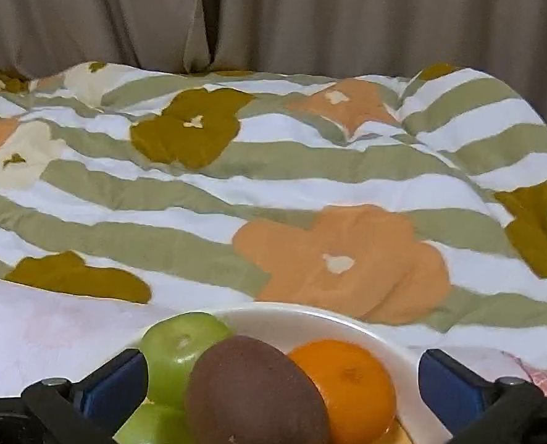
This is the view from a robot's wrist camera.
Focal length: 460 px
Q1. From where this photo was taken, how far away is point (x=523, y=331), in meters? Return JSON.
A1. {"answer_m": 0.452}

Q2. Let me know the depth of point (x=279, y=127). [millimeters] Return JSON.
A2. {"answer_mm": 780}

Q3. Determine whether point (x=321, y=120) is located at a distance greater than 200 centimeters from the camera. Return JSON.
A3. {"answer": false}

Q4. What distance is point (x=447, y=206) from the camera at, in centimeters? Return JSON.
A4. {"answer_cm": 62.3}

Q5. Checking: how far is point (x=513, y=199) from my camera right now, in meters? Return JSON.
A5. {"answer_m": 0.682}

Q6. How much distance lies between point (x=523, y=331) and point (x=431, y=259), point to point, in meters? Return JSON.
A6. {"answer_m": 0.154}

